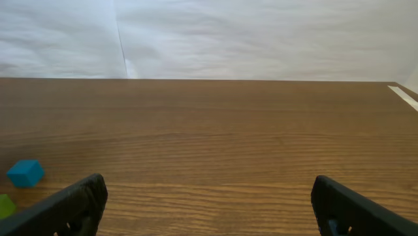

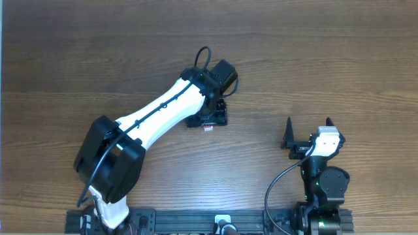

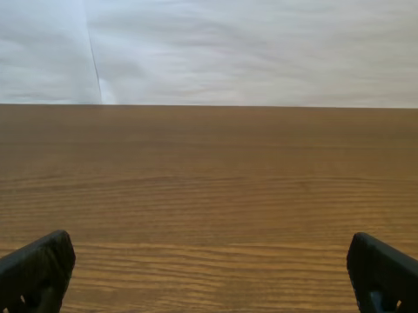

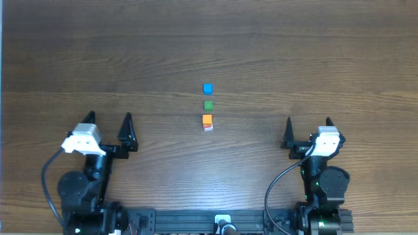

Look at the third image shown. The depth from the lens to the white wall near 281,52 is 57 centimetres.
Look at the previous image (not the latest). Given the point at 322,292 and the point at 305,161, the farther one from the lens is the point at 305,161.
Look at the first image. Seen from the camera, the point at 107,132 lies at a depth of 42 centimetres.
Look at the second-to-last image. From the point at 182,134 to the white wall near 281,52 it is 26 centimetres.
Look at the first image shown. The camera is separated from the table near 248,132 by 42 centimetres.
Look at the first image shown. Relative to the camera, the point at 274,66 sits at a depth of 61 centimetres.
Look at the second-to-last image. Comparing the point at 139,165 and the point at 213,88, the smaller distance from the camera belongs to the point at 139,165.
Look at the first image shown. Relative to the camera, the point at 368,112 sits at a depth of 49 centimetres.
